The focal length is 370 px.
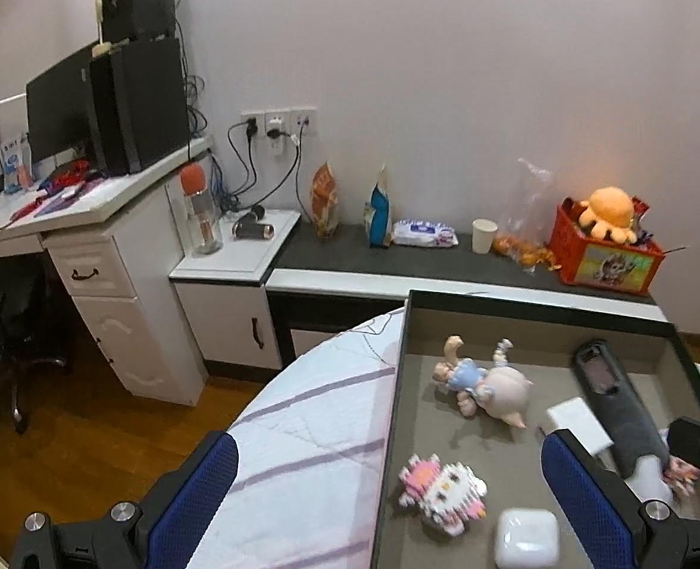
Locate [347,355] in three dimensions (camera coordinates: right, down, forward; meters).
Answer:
(-0.003, 0.063, 0.326)

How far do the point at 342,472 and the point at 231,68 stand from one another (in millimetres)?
1159

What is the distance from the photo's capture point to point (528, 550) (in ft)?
0.510

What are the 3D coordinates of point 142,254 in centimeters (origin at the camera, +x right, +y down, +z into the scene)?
(-53.8, -9.1, 84.2)

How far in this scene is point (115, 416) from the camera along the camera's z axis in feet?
3.531

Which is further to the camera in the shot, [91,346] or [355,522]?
[91,346]

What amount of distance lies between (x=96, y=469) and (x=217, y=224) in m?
0.914

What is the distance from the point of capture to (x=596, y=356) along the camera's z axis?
274 mm

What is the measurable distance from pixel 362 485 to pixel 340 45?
1062 mm

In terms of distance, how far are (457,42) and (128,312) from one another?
114.6 centimetres

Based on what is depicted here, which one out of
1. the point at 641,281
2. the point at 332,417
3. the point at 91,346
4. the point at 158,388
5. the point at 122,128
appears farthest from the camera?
the point at 91,346

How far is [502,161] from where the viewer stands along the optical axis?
3.260ft

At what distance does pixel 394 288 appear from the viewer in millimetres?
918

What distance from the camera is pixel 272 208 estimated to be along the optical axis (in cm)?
123.0

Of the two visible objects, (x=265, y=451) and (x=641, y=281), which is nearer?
(x=265, y=451)

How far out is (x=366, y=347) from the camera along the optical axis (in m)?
0.334

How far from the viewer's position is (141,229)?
828 millimetres

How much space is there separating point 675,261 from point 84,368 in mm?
2468

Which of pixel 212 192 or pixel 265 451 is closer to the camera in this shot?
pixel 265 451

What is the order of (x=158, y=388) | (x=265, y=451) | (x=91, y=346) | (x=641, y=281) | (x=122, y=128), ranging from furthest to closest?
(x=91, y=346), (x=158, y=388), (x=641, y=281), (x=122, y=128), (x=265, y=451)

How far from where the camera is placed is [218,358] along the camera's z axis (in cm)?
115.6

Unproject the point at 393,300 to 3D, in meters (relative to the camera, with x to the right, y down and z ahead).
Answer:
(0.107, 0.039, 0.906)
